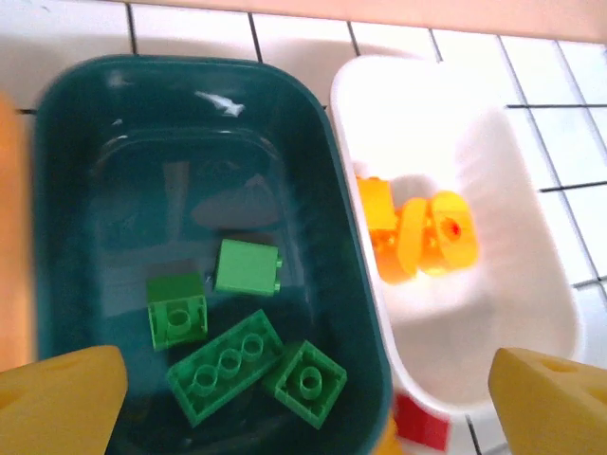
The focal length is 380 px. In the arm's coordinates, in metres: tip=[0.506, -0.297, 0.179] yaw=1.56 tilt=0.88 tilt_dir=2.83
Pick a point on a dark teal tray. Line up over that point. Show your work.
Dark teal tray: pixel (142, 180)
Going straight down, the gripper lands at: (223, 368)
Gap right in the image ~ -0.062 m
Gap up in the image ~ 0.119 m
Image right, in the arm's axes = (cos(yaw), sin(yaw)) = (cos(1.56), sin(1.56)) = (0.011, 1.000)
Image up, in the arm's axes = (-sin(yaw), cos(yaw)) = (-1.000, 0.011)
Move = gap right * image right + gap up * image up = -0.062 * (0.011, 1.000) + 0.119 * (-1.000, 0.011) = (-0.120, -0.061) m
New position = tip + move = (0.506, -0.297) + (-0.120, -0.061) = (0.386, -0.358) m
Distance to move = sqrt((-0.120)**2 + (-0.061)**2) = 0.135 m
Lined up already (within 0.02 m)? 0.135 >= 0.02, so no
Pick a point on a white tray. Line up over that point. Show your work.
White tray: pixel (436, 123)
Going straight down, the gripper lands at: (223, 368)
Gap right in the image ~ 0.176 m
Gap up in the image ~ 0.212 m
Image right, in the arm's axes = (cos(yaw), sin(yaw)) = (cos(1.56), sin(1.56)) = (0.011, 1.000)
Image up, in the arm's axes = (-sin(yaw), cos(yaw)) = (-1.000, 0.011)
Move = gap right * image right + gap up * image up = 0.176 * (0.011, 1.000) + 0.212 * (-1.000, 0.011) = (-0.210, 0.178) m
New position = tip + move = (0.506, -0.297) + (-0.210, 0.178) = (0.296, -0.119) m
Distance to move = sqrt((-0.210)**2 + 0.178**2) = 0.275 m
Lined up already (within 0.02 m)? 0.275 >= 0.02, so no
